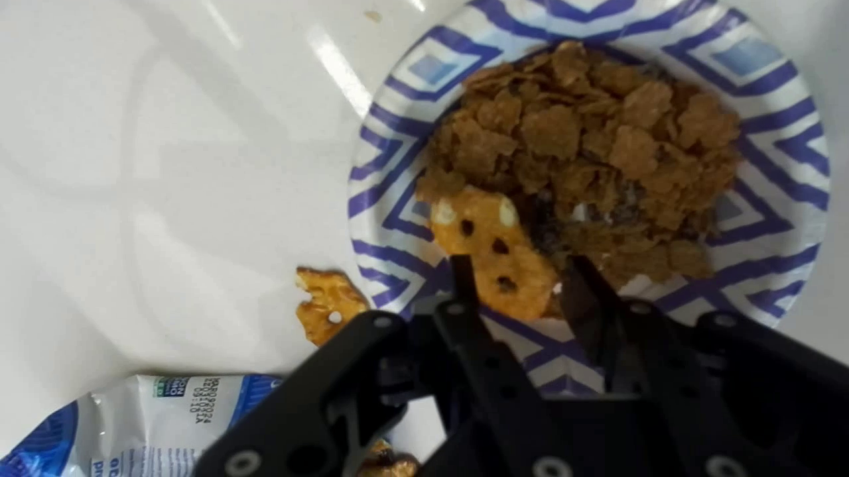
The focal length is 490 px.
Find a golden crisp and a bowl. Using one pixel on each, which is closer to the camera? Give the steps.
Golden crisp: pixel (517, 265), depth ≈ 16.2 cm
Bowl: pixel (786, 166), depth ≈ 13.4 cm
Compare the depths: 13.4 < 16.2
Answer: bowl
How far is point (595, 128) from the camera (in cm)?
15.8
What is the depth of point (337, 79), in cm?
18.3
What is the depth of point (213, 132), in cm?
19.9
